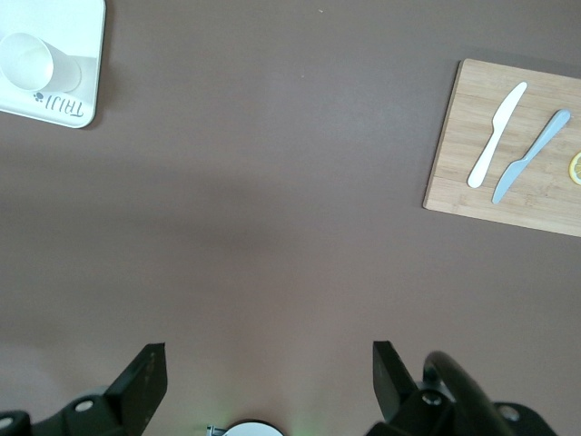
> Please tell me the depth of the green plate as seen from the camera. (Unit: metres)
I don't see any green plate in this image.
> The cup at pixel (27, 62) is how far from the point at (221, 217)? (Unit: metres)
0.389 metres
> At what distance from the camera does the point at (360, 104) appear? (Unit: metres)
0.565 metres
